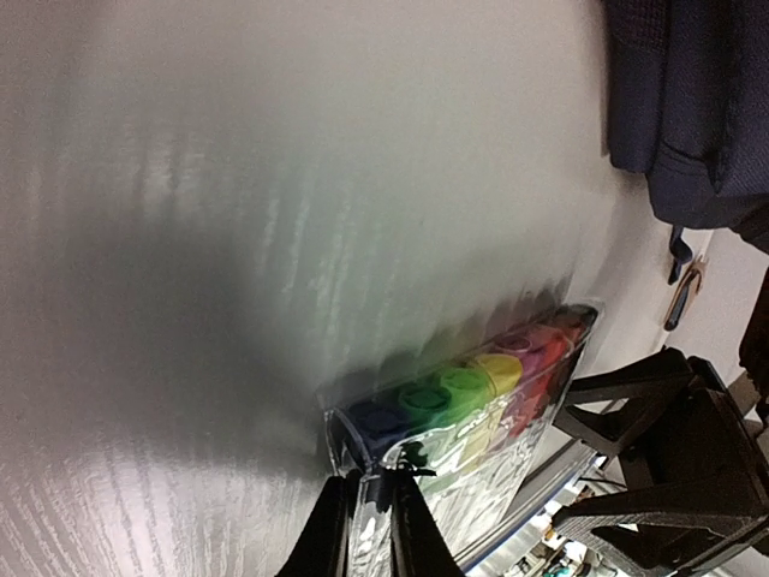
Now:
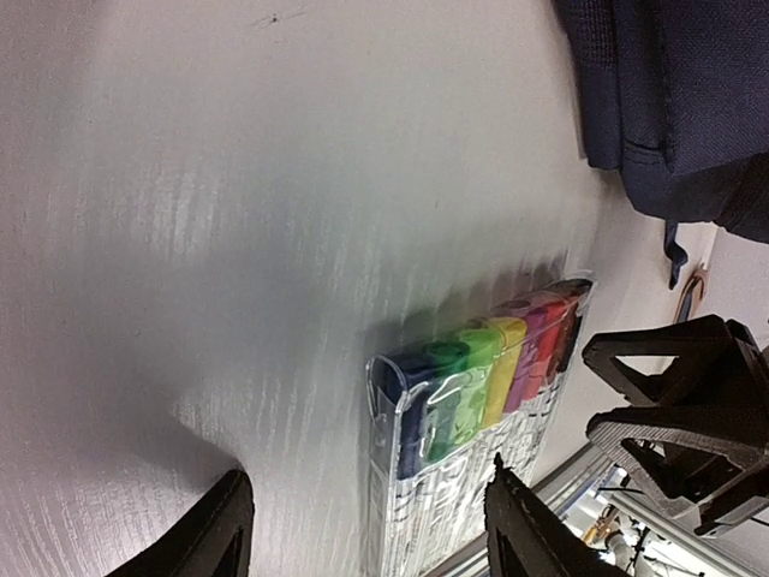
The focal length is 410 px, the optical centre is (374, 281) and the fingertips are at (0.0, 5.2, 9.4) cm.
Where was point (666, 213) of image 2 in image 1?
[688, 222]
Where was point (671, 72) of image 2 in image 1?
[743, 73]
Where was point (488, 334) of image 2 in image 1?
[475, 384]
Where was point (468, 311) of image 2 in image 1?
[455, 348]
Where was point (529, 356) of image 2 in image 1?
[519, 400]
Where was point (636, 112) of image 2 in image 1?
[682, 112]
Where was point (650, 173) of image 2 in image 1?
[686, 185]
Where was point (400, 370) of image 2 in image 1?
[362, 439]
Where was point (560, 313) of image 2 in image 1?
[560, 352]
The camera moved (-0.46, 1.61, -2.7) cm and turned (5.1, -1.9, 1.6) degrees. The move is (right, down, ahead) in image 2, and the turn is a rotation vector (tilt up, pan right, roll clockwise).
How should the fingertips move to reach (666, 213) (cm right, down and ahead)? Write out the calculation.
Match in image 1: (688, 222)
Lens distortion: too large to triangulate
Estimated depth ≈ 15.3 cm
Right of the camera ≈ 13.4 cm
Down from the camera ≈ -3.1 cm
Offset = (right, down, depth) − fingertips = (13.4, -3.1, 15.3) − (0.0, 5.2, 9.4) = (13.4, -8.3, 5.9) cm
Between the fingers? no
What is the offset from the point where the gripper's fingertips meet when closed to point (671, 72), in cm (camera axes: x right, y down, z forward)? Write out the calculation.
Match in image 1: (743, 73)
Lens distortion: too large to triangulate
Estimated depth ≈ 7.9 cm
Right of the camera ≈ 7.8 cm
Down from the camera ≈ -5.5 cm
Offset = (right, down, depth) − fingertips = (7.8, -5.5, 7.9) − (0.0, 5.2, 9.4) = (7.8, -10.7, -1.5) cm
Between the fingers? no
